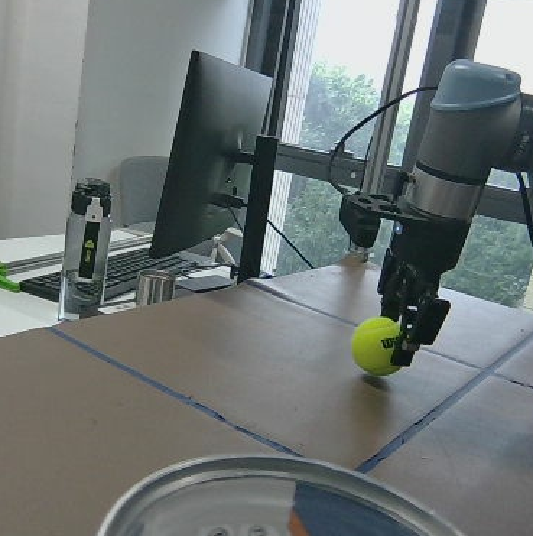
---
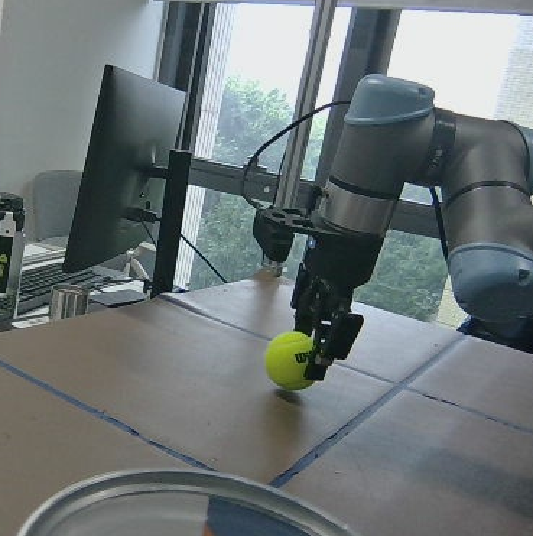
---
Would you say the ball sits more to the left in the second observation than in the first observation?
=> yes
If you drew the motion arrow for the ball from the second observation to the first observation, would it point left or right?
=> right
